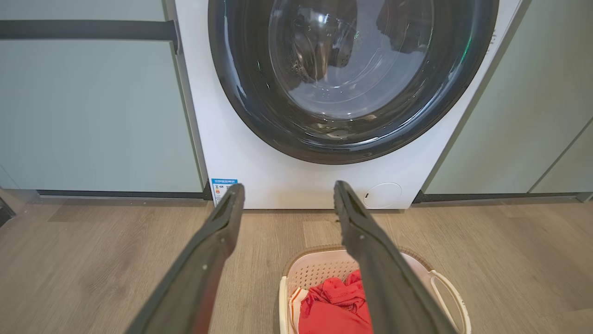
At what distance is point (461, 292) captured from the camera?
1.816ft

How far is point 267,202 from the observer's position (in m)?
0.65

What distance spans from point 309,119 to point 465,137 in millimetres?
423

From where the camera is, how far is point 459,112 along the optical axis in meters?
0.52

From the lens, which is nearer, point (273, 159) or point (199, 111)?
point (199, 111)

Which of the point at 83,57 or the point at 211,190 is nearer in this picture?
the point at 83,57

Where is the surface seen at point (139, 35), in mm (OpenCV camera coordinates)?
(-268, -214, 382)

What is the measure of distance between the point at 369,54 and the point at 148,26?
401 mm

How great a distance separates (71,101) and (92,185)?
0.25m

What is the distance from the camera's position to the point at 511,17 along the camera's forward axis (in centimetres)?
41.2

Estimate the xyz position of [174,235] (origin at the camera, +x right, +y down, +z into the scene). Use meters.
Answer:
(-0.330, 0.204, 0.615)

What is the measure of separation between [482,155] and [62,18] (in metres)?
0.98

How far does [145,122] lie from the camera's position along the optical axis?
19.07 inches

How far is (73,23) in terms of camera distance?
0.36 meters

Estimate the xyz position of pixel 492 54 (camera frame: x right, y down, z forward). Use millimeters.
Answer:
(400, -216, 446)

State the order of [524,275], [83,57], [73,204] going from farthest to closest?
[73,204]
[524,275]
[83,57]

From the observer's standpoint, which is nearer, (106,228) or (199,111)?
(199,111)

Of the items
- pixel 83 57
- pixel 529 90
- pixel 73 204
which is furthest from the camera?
pixel 73 204

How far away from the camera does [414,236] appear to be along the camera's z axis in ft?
2.23

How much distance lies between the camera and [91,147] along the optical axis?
51.4 centimetres

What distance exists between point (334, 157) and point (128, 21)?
45.3 cm

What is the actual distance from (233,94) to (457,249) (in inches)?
29.07

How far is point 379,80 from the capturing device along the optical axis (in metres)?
0.47
